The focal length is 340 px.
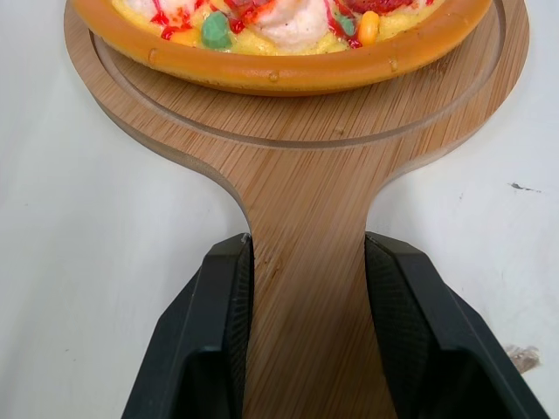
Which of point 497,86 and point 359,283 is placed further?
point 497,86

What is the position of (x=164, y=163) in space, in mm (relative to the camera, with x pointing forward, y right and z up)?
(124, -41, 17)

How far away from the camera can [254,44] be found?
0.111 meters

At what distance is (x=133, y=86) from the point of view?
0.397ft

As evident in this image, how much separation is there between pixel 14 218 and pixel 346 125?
111 millimetres

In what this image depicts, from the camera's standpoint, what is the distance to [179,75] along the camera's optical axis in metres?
0.103

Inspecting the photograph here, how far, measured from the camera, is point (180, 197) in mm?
118

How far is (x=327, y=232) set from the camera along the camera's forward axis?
0.316 feet

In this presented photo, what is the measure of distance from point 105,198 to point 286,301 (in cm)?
7.2

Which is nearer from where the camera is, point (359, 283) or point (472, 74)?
point (359, 283)

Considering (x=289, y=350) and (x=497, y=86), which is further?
(x=497, y=86)

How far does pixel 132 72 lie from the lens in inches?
4.79

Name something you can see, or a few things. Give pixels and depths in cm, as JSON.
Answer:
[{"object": "round wooden peel", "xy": [306, 149], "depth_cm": 11.1}]

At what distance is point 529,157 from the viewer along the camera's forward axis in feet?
0.411

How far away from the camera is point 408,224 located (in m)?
0.112

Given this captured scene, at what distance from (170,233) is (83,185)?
3.7 cm

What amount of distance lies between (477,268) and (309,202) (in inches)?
2.20

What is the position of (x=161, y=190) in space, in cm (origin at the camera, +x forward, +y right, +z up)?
(11.9, -4.1, 0.7)
